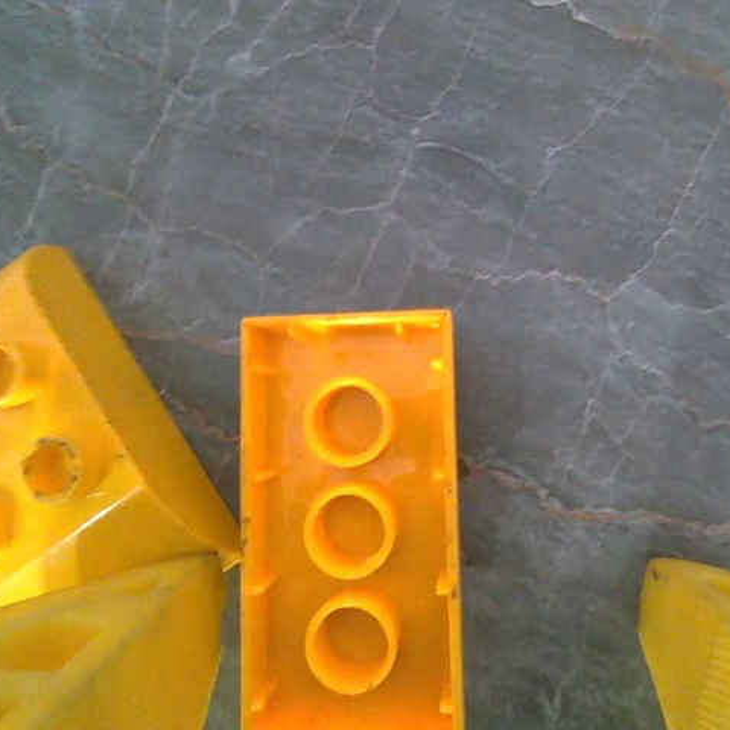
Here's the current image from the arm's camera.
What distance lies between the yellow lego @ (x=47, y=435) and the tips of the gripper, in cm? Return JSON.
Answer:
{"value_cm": 6.1}
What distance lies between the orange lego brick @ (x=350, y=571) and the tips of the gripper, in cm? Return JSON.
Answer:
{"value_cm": 1.6}
